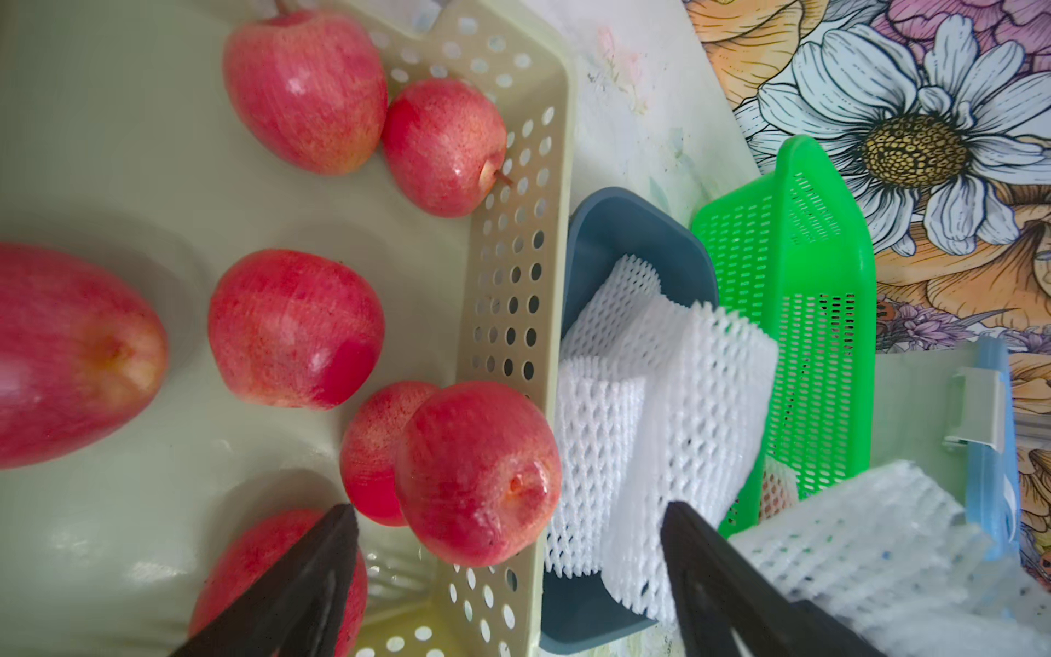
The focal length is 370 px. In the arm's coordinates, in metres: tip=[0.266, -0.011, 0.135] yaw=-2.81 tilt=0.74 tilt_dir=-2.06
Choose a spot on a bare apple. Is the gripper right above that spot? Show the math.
Bare apple: at (478, 471)
Spot straight below the gripper: (474, 492)
Offset right in the image ≈ 0.002 m
Offset up in the image ≈ 0.006 m
Image right, in the arm's axes = (cos(yaw), sin(yaw)) = (cos(-2.81), sin(-2.81)) = (-0.946, -0.326)
Image up, in the arm's axes = (-sin(yaw), cos(yaw)) = (0.326, -0.946)
Move = offset right × image right + offset up × image up = 0.002 × (-0.946, -0.326) + 0.006 × (0.326, -0.946) = (0.000, -0.006) m
Target = tip + move = (0.266, -0.011) + (0.000, -0.006) = (0.266, -0.017) m
Distance to move = √(0.000² + (-0.006)²) = 0.006 m
Lined up (within 0.02 m)? 0.006 < 0.02, so yes
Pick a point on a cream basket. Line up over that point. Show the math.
Cream basket: at (515, 285)
Spot straight below the gripper: (474, 492)
Offset right in the image ≈ 0.053 m
Offset up in the image ≈ 0.067 m
Image right, in the arm's axes = (cos(yaw), sin(yaw)) = (cos(-2.81), sin(-2.81)) = (-0.946, -0.326)
Image up, in the arm's axes = (-sin(yaw), cos(yaw)) = (0.326, -0.946)
Move = offset right × image right + offset up × image up = 0.053 × (-0.946, -0.326) + 0.067 × (0.326, -0.946) = (-0.028, -0.081) m
Target = tip + move = (0.266, -0.011) + (-0.028, -0.081) = (0.238, -0.092) m
Distance to move = √((-0.028)² + (-0.081)²) = 0.086 m
Lined up before the move (within 0.02 m)? 0.086 ≥ 0.02, so no
